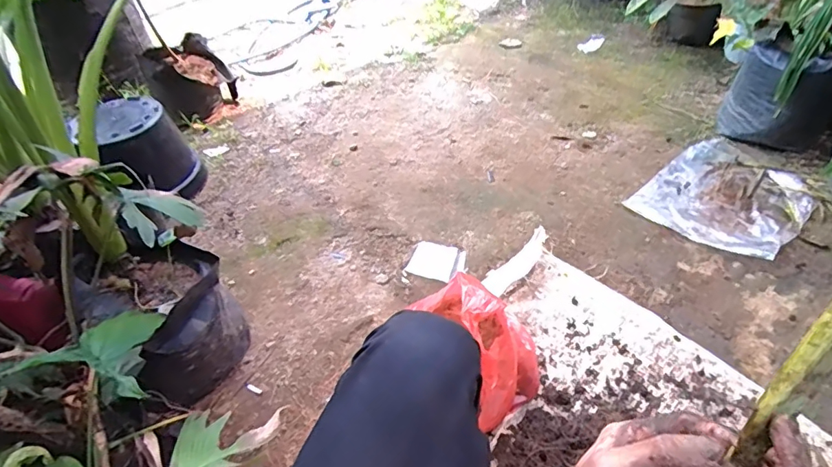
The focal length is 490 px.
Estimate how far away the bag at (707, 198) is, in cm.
122.0
